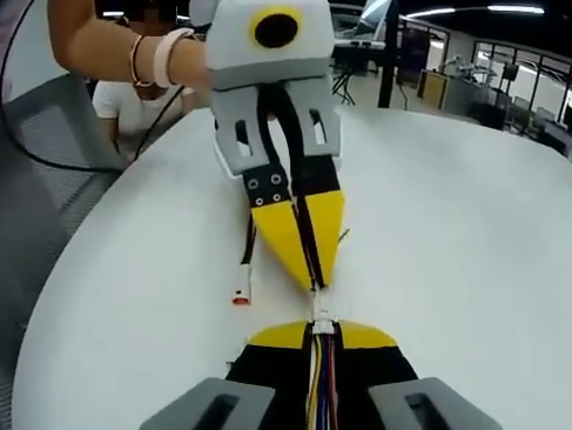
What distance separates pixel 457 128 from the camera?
431mm

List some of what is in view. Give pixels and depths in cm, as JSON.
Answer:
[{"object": "white table", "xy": [485, 246], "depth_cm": 16.5}, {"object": "white connector", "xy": [318, 314], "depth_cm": 12.2}]

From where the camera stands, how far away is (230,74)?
0.428ft

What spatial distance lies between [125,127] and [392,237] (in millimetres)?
789

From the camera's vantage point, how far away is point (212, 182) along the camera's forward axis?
9.72 inches

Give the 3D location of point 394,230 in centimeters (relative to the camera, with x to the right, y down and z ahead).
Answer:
(8.6, 1.3, 18.6)

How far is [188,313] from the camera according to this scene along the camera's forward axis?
0.436 feet

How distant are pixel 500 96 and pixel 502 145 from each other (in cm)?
449.4

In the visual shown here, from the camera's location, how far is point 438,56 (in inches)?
152.00

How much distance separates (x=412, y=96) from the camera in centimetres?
398.4

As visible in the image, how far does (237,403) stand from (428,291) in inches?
5.39

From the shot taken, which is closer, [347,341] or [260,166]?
[347,341]

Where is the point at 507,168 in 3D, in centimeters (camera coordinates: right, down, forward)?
(37.7, -8.2, 29.5)

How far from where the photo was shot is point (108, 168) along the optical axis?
0.881 feet

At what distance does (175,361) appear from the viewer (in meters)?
0.108

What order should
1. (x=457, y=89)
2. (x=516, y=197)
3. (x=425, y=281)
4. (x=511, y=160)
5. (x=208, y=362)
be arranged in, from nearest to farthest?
(x=208, y=362)
(x=425, y=281)
(x=516, y=197)
(x=511, y=160)
(x=457, y=89)

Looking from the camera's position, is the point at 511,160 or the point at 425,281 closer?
the point at 425,281

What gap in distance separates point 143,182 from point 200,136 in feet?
0.444
